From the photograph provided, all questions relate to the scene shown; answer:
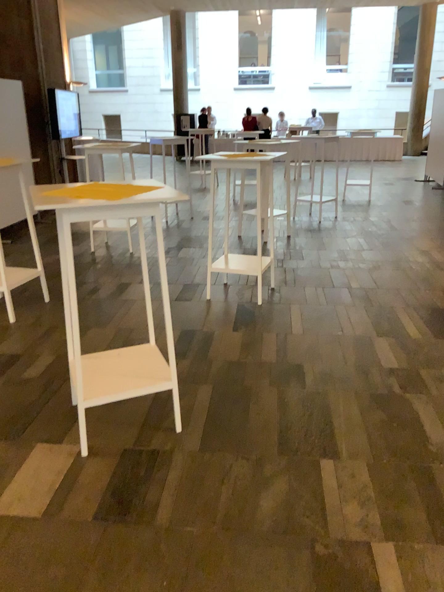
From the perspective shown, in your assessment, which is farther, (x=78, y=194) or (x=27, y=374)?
(x=27, y=374)

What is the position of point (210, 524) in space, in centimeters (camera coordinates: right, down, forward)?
(-5, 90, 192)

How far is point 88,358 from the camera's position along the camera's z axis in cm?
259

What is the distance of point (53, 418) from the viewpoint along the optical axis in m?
2.58

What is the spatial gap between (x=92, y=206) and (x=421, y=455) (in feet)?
6.09

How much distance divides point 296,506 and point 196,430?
68 centimetres

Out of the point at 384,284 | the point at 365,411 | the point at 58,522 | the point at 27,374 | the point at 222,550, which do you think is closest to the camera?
the point at 222,550

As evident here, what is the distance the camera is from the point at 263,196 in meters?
3.86

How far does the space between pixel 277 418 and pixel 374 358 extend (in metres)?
0.96

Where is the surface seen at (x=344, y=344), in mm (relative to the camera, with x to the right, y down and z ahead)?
(839, 347, 3396)

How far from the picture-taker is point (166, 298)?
87.1 inches

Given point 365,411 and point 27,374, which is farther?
point 27,374

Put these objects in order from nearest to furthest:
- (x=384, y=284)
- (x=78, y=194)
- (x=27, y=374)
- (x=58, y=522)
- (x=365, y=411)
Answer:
(x=58, y=522) < (x=78, y=194) < (x=365, y=411) < (x=27, y=374) < (x=384, y=284)

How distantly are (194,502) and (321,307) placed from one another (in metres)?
2.34

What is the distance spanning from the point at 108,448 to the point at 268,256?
7.19ft

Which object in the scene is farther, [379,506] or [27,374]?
[27,374]

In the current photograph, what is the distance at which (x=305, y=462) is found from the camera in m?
2.26

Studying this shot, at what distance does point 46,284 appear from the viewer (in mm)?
4457

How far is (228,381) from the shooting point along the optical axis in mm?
2955

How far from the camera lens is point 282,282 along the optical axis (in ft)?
15.2

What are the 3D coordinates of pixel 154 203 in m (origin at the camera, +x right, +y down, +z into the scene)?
(-0.31, -0.41, 2.23)

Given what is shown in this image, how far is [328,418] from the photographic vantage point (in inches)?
101

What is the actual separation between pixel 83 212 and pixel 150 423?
1155mm
